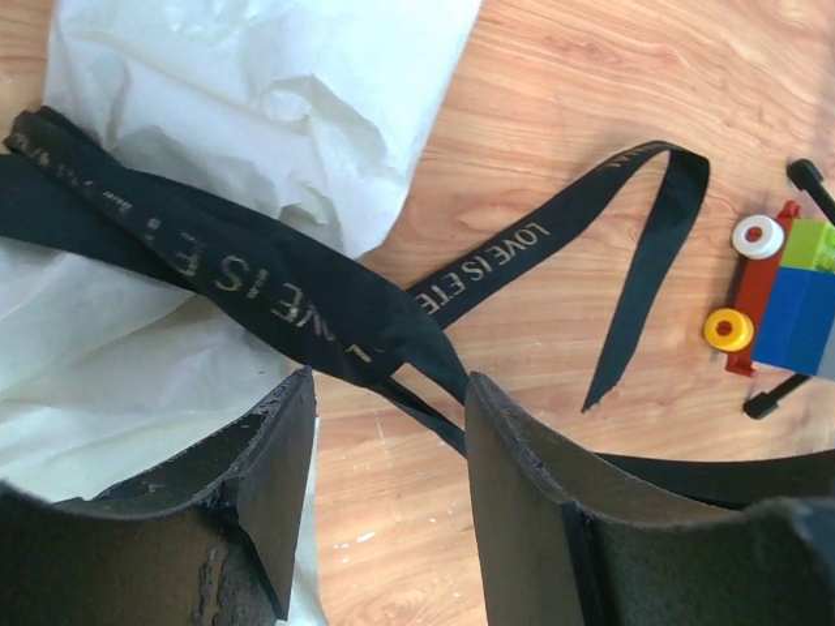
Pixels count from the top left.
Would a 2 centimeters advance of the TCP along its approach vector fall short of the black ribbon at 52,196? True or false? true
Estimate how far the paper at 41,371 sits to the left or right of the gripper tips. left 9.4 centimeters
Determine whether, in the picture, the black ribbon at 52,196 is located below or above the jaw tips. above
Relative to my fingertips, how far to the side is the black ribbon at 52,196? left 8.9 centimeters
